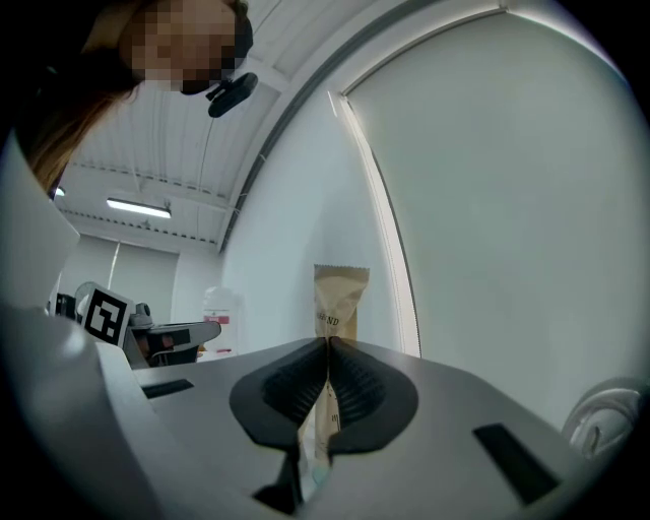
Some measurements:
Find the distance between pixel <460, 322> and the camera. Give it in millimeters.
264
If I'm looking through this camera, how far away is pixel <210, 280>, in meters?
3.576
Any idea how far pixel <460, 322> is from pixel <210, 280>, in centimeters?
481.1
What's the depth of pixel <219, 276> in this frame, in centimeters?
374.7
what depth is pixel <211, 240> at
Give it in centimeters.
374.7
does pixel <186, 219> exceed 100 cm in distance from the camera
Yep
